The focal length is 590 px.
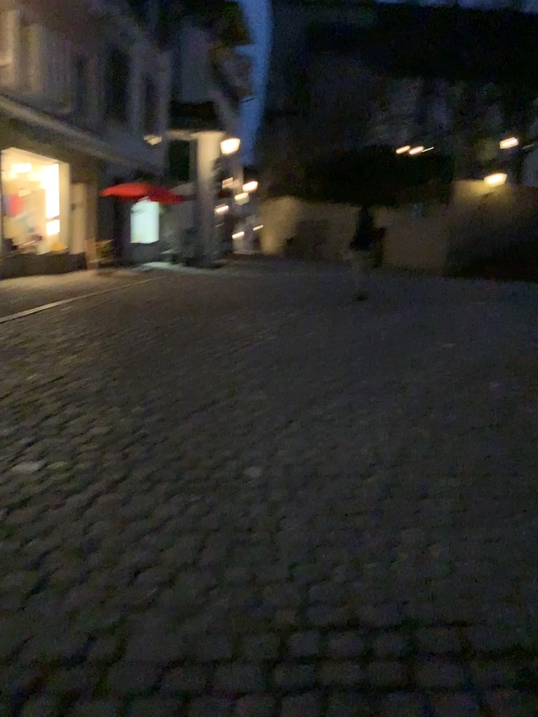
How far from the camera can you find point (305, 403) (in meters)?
4.12

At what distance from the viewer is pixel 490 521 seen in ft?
8.27

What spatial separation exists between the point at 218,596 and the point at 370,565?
1.88 ft

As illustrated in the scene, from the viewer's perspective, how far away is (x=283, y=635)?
6.07 feet

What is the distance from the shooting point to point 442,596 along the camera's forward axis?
79.5 inches

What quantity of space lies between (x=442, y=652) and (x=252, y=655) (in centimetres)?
57

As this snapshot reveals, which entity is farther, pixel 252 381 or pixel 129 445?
pixel 252 381

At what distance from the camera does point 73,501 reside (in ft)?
9.02

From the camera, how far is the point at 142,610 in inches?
77.8

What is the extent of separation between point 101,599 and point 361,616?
0.88m

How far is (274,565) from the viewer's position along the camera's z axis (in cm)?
221

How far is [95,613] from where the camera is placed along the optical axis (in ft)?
6.46

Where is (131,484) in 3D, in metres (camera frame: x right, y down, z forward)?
(-0.67, 0.65, 2.91)

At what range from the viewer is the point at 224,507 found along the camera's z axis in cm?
267

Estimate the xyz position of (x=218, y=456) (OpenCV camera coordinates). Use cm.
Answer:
(-27, 58, 323)

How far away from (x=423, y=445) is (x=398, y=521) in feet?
2.98

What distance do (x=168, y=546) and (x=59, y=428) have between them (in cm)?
165

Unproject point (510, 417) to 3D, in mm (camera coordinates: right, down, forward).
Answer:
(1545, 426, 3797)

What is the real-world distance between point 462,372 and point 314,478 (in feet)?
8.07
